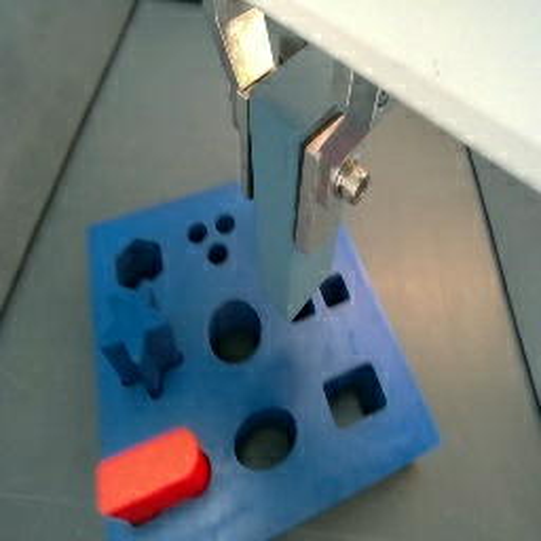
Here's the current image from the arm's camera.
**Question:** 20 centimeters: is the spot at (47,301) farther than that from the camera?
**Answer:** Yes

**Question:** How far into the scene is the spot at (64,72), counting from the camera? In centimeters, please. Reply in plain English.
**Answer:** Looking through the camera, the spot at (64,72) is about 41.9 centimeters away.

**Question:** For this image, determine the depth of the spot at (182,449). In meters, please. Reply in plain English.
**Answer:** From where the picture was taken, the spot at (182,449) is about 0.180 meters away.

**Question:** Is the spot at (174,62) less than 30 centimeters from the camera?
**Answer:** No

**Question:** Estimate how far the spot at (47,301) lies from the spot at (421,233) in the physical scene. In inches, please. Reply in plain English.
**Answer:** In the real scene, the spot at (421,233) and the spot at (47,301) are separated by 15.9 inches, point to point.

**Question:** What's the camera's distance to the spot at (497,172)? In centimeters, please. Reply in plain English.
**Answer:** The camera is separated from the spot at (497,172) by 39.7 centimeters.

